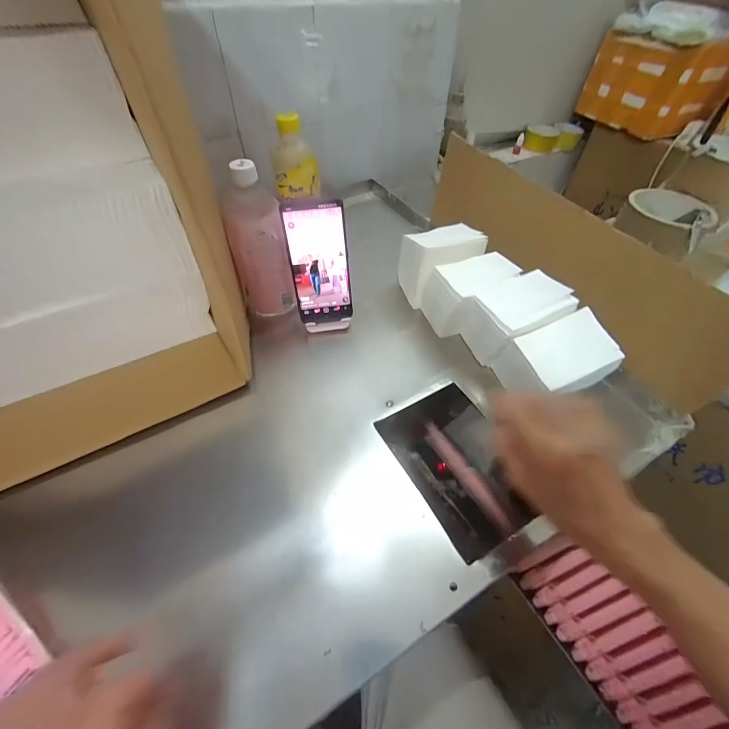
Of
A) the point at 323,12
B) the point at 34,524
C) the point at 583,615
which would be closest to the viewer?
the point at 583,615

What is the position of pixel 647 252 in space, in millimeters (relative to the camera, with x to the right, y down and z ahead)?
(298, -117, 357)

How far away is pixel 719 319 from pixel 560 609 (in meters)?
0.34

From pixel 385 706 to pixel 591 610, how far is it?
0.890 ft

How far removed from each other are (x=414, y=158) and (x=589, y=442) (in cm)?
75.0

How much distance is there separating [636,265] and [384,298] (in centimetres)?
31.7

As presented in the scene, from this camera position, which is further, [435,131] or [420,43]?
[435,131]

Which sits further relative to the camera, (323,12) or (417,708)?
(323,12)

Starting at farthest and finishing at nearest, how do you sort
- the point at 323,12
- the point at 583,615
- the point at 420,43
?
1. the point at 420,43
2. the point at 323,12
3. the point at 583,615

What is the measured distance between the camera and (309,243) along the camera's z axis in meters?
0.43

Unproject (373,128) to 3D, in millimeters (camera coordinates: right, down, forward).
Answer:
(19, -479, 690)

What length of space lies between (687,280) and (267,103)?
2.120ft

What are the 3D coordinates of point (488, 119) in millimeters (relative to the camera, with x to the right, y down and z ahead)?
(402, -794, 1101)

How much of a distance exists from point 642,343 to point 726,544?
0.35 metres

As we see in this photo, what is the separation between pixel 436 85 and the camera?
27.22 inches

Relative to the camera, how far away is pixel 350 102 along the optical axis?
635 millimetres

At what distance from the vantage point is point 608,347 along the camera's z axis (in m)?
0.38

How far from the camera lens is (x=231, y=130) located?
0.57 meters

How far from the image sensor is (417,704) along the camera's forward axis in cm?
40.6

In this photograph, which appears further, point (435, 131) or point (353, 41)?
point (435, 131)

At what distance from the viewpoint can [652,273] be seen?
36.1 cm

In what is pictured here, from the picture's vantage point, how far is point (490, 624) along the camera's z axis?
815 millimetres

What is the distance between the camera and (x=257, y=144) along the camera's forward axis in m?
0.60
